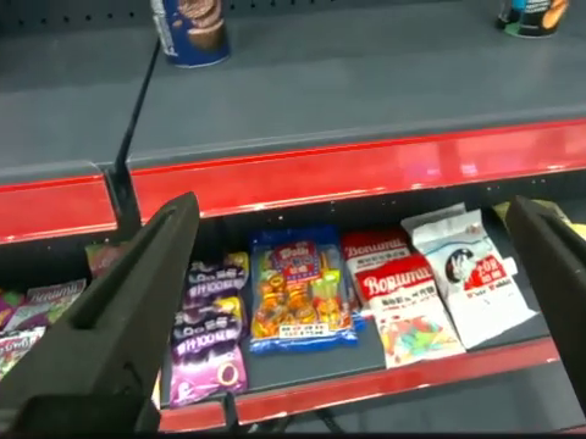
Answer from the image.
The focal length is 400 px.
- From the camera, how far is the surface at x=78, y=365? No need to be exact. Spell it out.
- Seventy-two millimetres.
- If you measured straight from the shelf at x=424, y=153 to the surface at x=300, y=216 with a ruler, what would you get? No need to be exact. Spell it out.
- Four hundred sixty-five millimetres.
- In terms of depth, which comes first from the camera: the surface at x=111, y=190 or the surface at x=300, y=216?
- The surface at x=111, y=190.
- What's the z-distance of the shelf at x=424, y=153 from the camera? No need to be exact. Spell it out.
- Two hundred eighty-eight millimetres.
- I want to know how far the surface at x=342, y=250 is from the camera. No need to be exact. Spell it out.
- Seven hundred thirty-one millimetres.
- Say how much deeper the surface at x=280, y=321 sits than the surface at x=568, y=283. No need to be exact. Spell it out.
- Five hundred twenty-five millimetres.
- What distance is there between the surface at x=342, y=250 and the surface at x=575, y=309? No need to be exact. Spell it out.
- Six hundred forty-seven millimetres.
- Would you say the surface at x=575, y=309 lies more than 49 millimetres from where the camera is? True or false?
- True.
